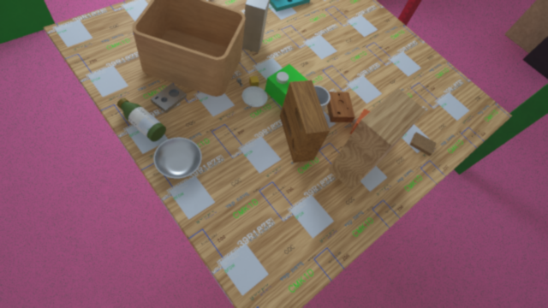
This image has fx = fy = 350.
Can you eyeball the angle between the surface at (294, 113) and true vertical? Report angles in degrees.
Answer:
0
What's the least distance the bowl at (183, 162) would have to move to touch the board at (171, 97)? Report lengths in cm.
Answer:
10.0
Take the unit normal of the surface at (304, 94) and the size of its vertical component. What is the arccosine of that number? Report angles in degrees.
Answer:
0
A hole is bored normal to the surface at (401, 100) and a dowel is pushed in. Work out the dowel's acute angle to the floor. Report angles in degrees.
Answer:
90
